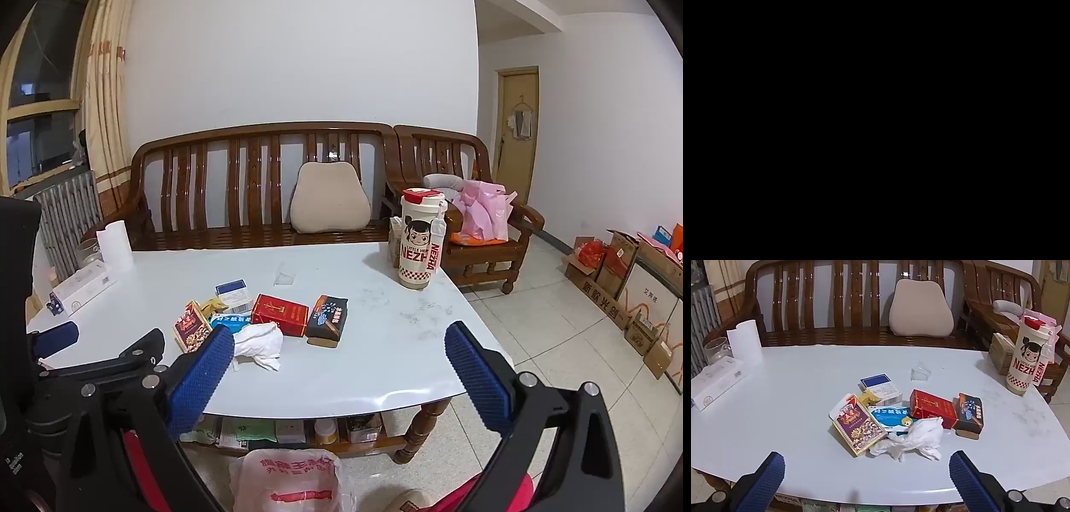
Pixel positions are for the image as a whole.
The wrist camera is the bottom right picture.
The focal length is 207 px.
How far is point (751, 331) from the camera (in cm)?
50.9
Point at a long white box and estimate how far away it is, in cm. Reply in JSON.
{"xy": [714, 383], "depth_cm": 42.1}
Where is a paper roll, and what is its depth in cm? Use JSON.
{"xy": [745, 342], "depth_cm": 50.7}
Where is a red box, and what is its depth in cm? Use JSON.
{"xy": [932, 407], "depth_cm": 34.8}
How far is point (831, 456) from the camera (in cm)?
32.2
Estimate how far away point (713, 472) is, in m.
0.28
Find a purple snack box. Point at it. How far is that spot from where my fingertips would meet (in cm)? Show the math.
Where the fingertips would meet: at (866, 448), depth ≈ 13.1 cm
Purple snack box: at (857, 425), depth ≈ 32.1 cm
Ahead = object depth - fingertip depth = 32.1 - 13.1 = 19.0 cm
Right of the fingertips ≈ -1.3 cm
Down from the fingertips ≈ 1.2 cm
Distance = sqrt(ahead^2 + right^2 + down^2) = sqrt(19.0^2 + (-1.3)^2 + 1.2^2) = 19.1 cm
